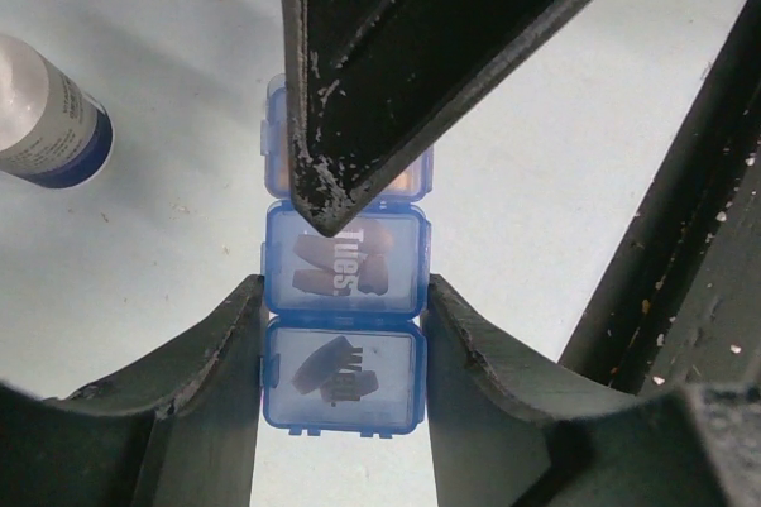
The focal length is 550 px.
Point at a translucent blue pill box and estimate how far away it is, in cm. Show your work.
Pixel: (357, 273)
Edges: (263, 259), (427, 264)
Size in the image = √((427 − 263)² + (264 − 259)²) = 164 px
True size ≈ 3.9 cm
Distance = focal length × true size / size in the image = 550 × 3.9 / 164 = 13.1 cm
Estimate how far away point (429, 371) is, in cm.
13.3
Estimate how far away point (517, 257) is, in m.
0.257
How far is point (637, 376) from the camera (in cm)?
24.6
